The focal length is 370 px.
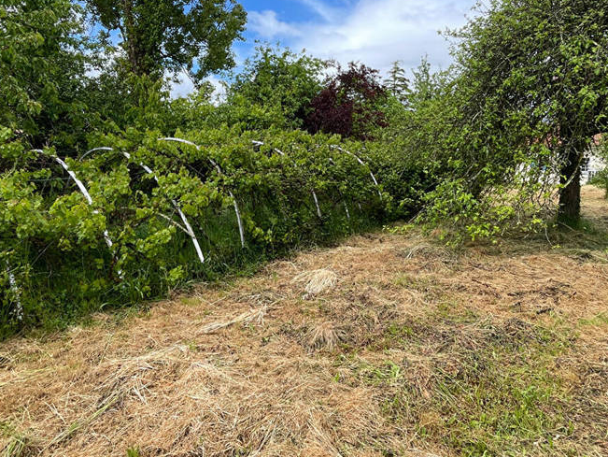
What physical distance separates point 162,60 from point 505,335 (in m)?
11.4

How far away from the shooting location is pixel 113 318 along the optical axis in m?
3.33

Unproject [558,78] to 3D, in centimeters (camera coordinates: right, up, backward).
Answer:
(311, 184, -421)

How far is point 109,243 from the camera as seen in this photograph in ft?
11.2

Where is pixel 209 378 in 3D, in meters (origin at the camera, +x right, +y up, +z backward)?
(-0.58, -0.90, -2.45)

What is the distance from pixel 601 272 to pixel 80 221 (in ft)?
17.3

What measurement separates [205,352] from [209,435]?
837mm

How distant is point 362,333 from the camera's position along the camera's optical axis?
9.70ft

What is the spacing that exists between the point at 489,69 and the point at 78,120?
20.0 ft

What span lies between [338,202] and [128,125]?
3586mm

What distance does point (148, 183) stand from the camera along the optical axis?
513 centimetres

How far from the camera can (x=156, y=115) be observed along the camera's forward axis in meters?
6.61

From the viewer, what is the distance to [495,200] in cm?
458

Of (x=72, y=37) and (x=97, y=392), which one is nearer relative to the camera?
(x=97, y=392)

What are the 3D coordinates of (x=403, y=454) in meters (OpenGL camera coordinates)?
(0.47, -1.02, -1.86)

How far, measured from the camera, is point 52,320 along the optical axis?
3.12m

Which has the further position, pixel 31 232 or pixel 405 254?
pixel 405 254

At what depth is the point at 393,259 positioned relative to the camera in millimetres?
4785

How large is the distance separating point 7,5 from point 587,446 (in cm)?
687

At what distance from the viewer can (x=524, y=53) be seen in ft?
14.8

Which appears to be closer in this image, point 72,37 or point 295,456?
point 295,456

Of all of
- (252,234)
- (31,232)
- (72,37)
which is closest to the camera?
(31,232)

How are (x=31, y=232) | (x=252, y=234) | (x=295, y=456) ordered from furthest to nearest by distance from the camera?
(x=252, y=234), (x=31, y=232), (x=295, y=456)
